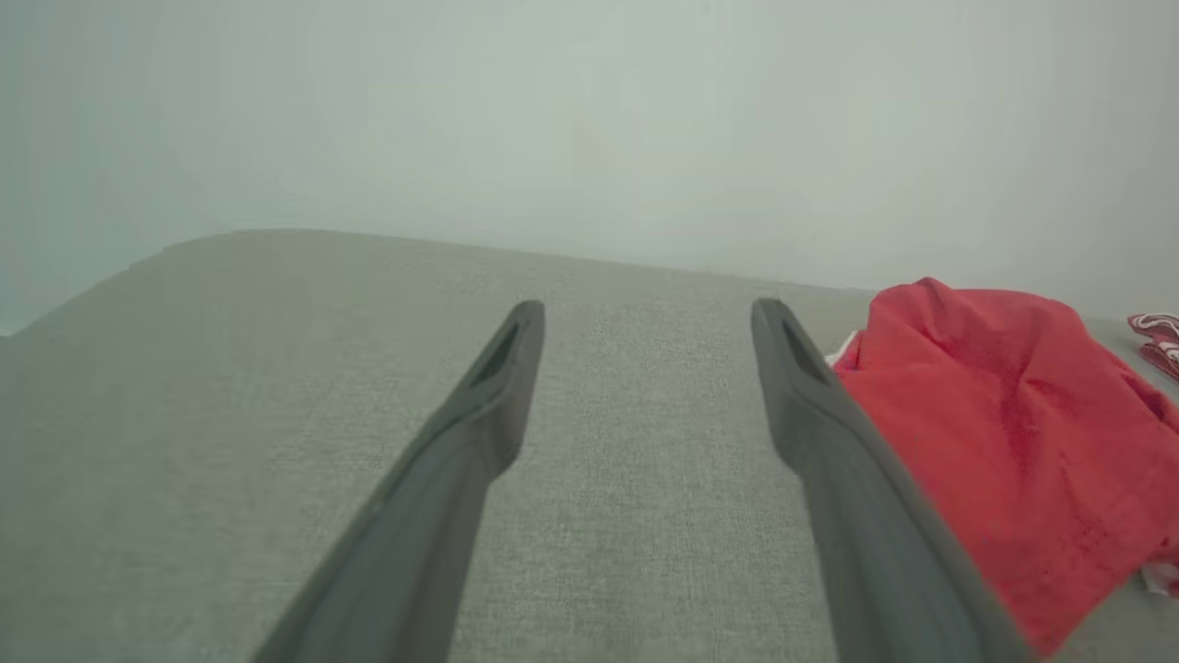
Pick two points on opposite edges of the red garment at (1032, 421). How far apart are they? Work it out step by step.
True size ≈ 15.4 cm
Edges: (929, 279), (1139, 568)
Size in the image = √((1139 − 929)² + (568 − 279)²) = 357 px
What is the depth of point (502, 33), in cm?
50.3
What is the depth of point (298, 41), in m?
0.495
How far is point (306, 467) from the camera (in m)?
0.221
